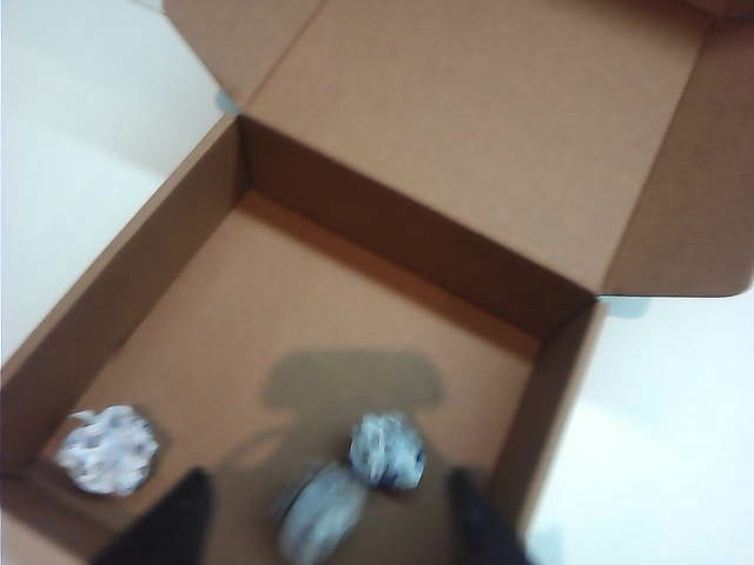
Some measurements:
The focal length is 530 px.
the box at (467, 170) left-right relation to gripper: Right
required lateral move for the paper ball at (106, 456): Left
the paper ball at (106, 456) forward distance from tips along the tool axis: 8.8 centimetres
